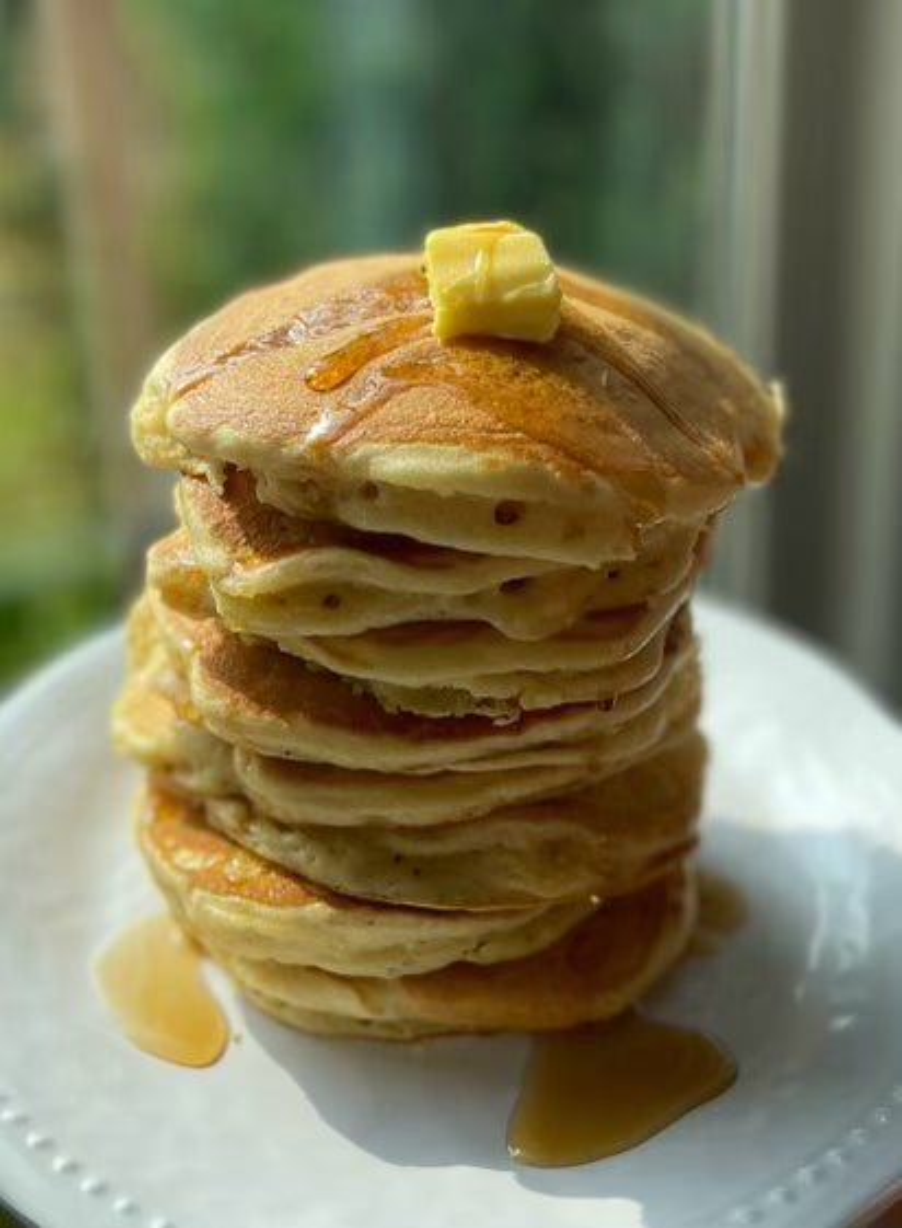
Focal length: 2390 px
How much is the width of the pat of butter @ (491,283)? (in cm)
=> 2.1 centimetres
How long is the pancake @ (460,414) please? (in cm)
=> 11.0 centimetres
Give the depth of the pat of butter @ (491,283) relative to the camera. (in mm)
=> 419 millimetres
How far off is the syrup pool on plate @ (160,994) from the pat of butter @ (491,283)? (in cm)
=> 15.4 centimetres
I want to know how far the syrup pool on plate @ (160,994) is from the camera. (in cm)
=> 46.6 centimetres
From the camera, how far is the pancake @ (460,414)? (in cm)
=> 40.6 centimetres
